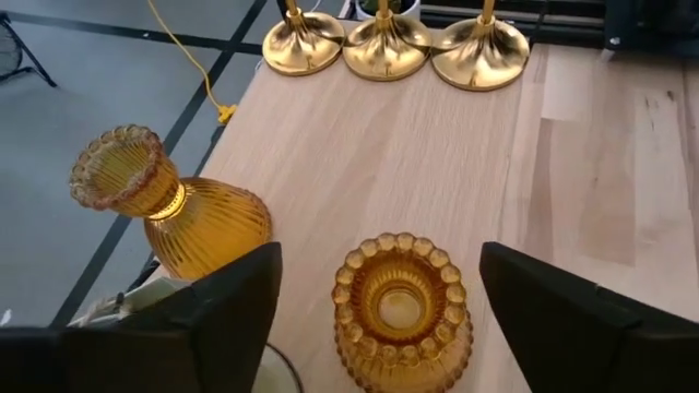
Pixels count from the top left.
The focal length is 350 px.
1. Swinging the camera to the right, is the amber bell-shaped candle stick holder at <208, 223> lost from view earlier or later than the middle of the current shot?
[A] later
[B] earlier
B
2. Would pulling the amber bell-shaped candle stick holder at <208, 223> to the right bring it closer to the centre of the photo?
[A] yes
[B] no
A
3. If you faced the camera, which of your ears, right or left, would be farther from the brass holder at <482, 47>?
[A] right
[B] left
A
